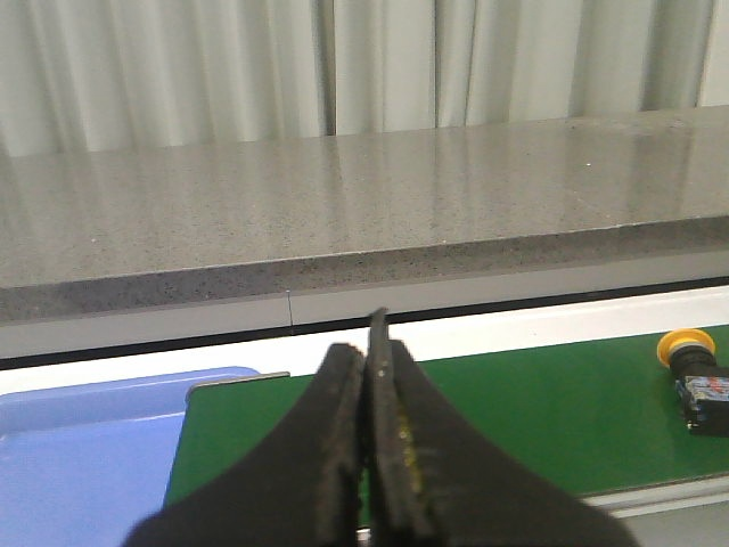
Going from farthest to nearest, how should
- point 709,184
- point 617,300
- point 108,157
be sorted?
1. point 108,157
2. point 709,184
3. point 617,300

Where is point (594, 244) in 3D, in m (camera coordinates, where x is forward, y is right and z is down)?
(0.643, 0.262, -0.004)

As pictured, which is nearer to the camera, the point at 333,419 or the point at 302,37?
the point at 333,419

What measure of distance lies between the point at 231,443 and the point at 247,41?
878 millimetres

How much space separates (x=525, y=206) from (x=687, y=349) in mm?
330

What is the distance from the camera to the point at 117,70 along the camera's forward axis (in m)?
1.07

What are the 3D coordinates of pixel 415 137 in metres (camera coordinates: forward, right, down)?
(1.133, 0.101, -0.225)

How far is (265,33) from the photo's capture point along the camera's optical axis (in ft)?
3.57

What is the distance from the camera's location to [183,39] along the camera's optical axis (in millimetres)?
1065

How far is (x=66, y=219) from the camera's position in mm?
746

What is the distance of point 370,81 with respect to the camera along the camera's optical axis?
3.771 feet

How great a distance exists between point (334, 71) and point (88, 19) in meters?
0.46

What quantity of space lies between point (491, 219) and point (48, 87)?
890 millimetres

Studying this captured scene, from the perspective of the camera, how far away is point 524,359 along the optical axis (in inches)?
17.70

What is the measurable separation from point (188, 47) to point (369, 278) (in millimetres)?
706

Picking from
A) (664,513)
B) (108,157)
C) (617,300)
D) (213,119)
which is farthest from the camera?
(213,119)

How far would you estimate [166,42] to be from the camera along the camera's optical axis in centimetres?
106.2

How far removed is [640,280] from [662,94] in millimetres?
744

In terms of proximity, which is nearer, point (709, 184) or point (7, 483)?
point (7, 483)

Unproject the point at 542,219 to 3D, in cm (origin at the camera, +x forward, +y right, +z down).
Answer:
(67.3, 21.3, -3.5)

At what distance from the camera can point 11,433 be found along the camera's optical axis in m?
0.48

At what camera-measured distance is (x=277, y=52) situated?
1108 mm

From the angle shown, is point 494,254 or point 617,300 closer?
point 494,254
